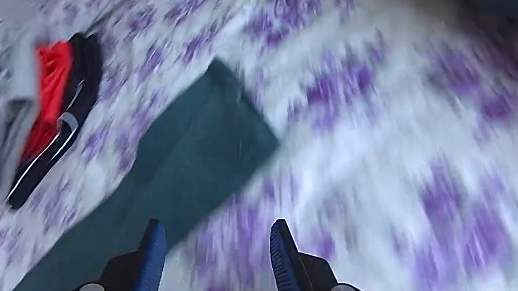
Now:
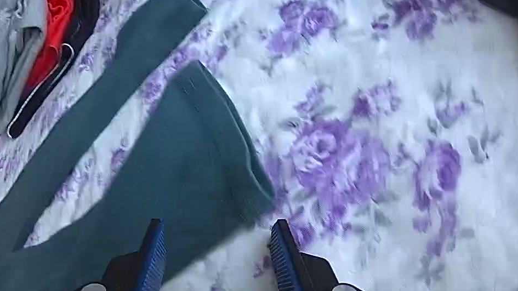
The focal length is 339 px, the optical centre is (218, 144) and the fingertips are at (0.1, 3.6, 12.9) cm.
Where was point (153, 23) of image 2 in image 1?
[192, 142]
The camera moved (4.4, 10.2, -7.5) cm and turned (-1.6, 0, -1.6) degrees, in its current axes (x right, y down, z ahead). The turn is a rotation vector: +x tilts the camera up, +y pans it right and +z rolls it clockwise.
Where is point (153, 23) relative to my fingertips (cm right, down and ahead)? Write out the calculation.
In image 1: (192, 142)
Lens distortion: small
With the camera's turn undone = (192, 142) rotated by (1.6, 0, 1.6) degrees = (192, 132)
Shift in y = 132 - 23 = 109 px
Pixels from centre = 132 - 144 = -12 px
Depth = (focal length × move down - pixels from centre × move ahead) / shift = (339 × 10.2 - (-12) × (-7.5)) / 109 = (3457.8 - 90) / 109 = 3367.8 / 109 = 30.9 cm
Right of the camera ≈ -6.2 cm
Down from the camera ≈ -11.7 cm
Offset = (right, down, depth) - fingertips = (-6.2, -11.7, 30.9) - (0.1, 3.6, 12.9) = (-6.3, -15.3, 18.0) cm
Between the fingers? no
